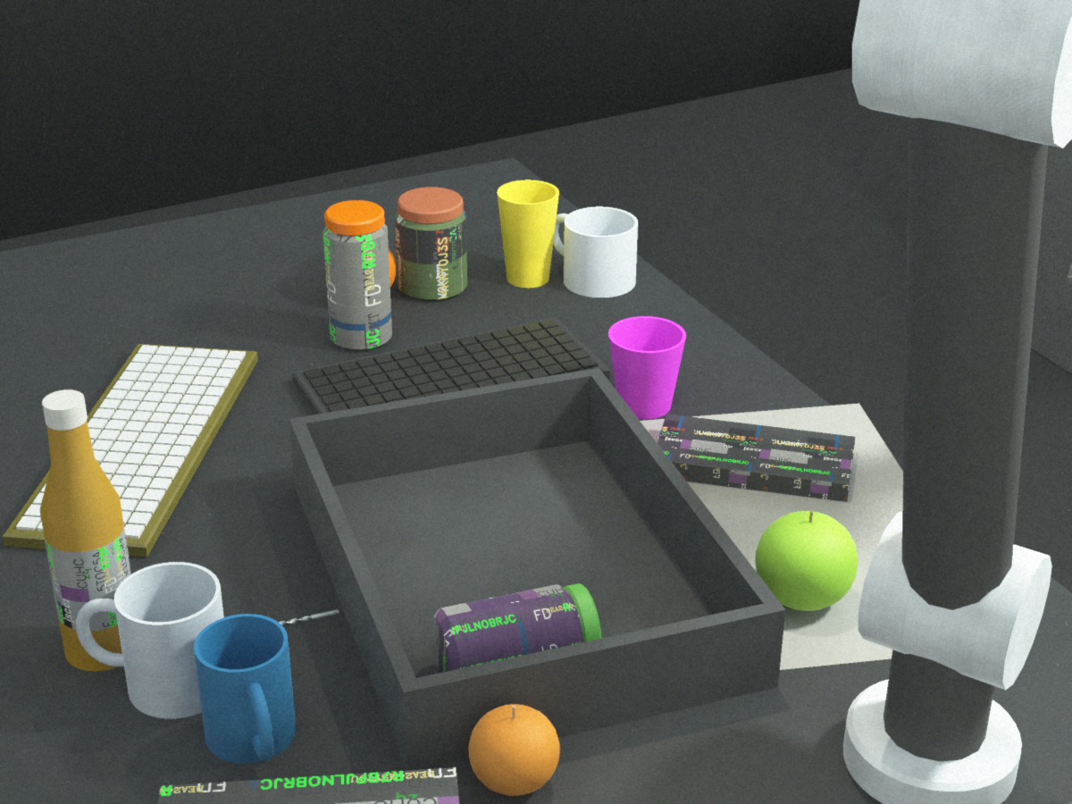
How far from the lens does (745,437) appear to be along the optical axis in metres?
1.590

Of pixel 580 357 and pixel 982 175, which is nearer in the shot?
pixel 982 175

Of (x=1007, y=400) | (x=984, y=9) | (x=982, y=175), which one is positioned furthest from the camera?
(x=1007, y=400)

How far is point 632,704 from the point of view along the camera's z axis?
126.3 cm

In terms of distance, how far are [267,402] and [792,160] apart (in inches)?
98.07

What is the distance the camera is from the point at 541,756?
1.173m

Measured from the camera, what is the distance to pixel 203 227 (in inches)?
80.93

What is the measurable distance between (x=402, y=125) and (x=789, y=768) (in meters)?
2.872

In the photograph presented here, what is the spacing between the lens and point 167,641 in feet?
4.052

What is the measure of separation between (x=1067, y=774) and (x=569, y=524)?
479mm

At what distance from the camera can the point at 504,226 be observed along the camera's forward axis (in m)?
1.883

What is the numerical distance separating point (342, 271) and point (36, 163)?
6.571 ft

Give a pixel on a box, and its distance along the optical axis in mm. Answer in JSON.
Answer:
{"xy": [759, 456], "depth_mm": 1560}

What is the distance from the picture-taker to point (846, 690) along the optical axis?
1.303 m

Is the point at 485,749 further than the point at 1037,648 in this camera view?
No

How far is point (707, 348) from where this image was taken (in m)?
1.788

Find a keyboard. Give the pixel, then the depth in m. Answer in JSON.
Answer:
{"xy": [448, 366], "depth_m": 1.717}

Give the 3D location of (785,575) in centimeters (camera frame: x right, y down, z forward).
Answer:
(20.2, 14.1, 135.1)

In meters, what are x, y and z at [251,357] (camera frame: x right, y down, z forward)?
(-0.297, -0.046, 1.739)
